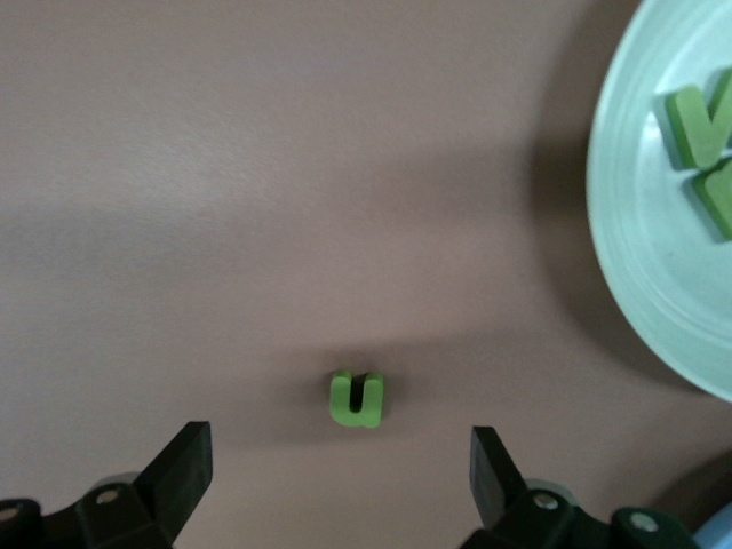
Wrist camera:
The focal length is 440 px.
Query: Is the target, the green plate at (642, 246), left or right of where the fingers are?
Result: right
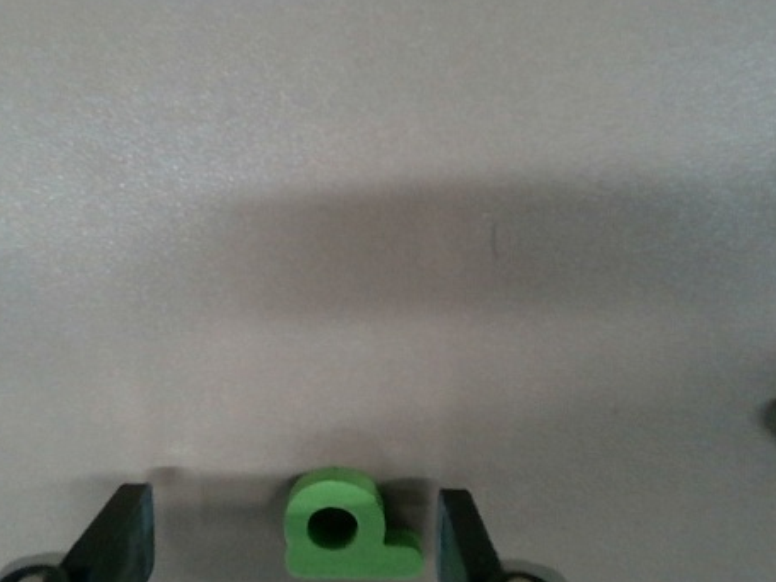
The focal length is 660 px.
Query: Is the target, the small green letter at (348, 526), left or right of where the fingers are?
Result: right
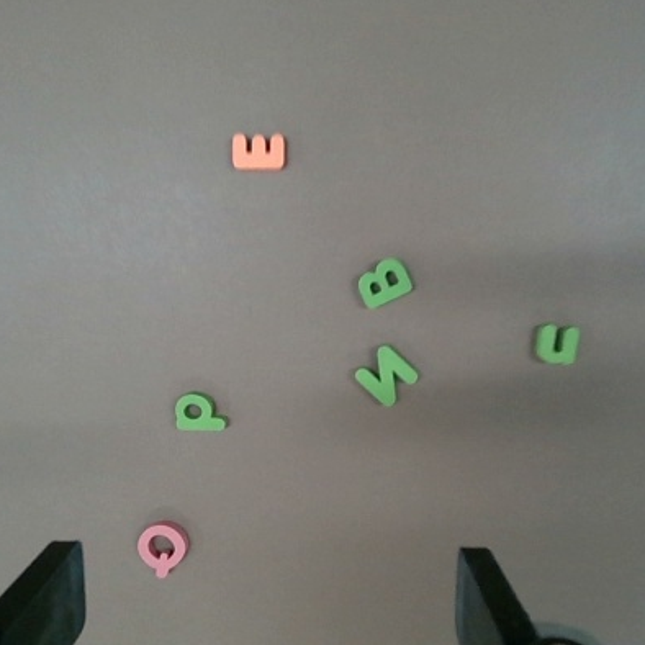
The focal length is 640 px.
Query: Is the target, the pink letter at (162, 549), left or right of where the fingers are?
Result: left
